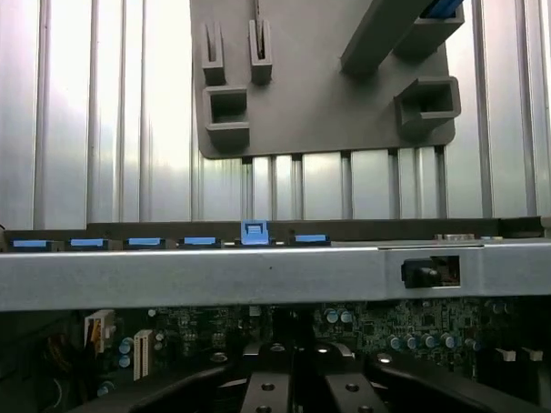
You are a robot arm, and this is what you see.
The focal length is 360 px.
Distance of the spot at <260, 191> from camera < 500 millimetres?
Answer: Yes.
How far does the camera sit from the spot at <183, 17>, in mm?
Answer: 295 millimetres.
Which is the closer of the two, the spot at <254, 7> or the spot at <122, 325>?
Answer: The spot at <122, 325>.
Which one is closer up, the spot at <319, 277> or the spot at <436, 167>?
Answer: The spot at <319, 277>.
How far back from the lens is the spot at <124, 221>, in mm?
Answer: 275 millimetres.
